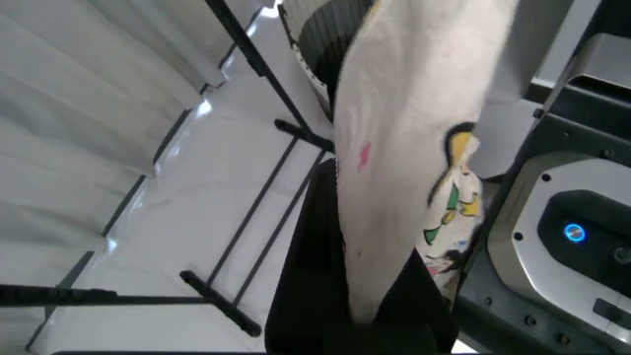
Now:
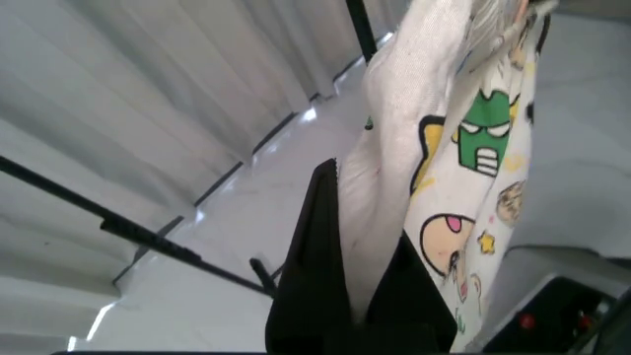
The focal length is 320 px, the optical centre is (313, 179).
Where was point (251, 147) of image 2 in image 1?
[150, 156]
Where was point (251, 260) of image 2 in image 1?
[182, 274]
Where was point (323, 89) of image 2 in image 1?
[211, 78]
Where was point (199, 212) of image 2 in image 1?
[110, 240]
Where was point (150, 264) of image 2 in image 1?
[67, 315]
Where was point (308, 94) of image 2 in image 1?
[196, 87]
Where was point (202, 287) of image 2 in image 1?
[137, 317]
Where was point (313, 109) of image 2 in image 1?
[206, 102]
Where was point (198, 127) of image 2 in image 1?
[79, 150]
